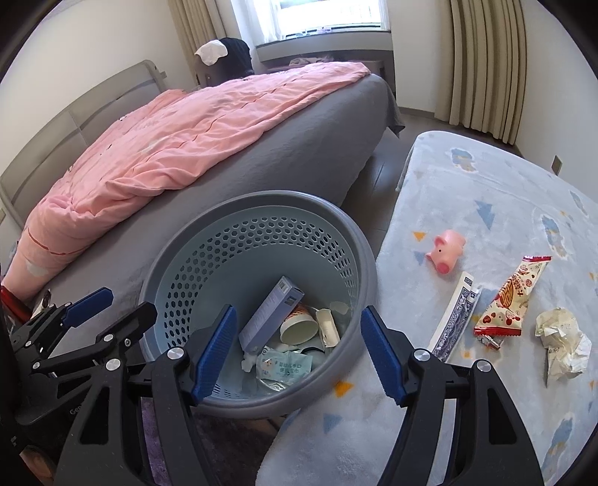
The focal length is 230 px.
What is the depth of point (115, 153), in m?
0.557
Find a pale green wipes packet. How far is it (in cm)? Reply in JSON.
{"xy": [286, 366], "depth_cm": 34.9}
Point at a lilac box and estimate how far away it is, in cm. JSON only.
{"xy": [271, 316], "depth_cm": 37.3}
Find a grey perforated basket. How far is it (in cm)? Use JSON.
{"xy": [359, 239], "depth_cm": 21.3}
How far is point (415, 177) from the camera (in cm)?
29.2
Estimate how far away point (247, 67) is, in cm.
139.4
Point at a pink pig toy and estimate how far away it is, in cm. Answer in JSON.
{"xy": [447, 251], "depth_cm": 17.9}
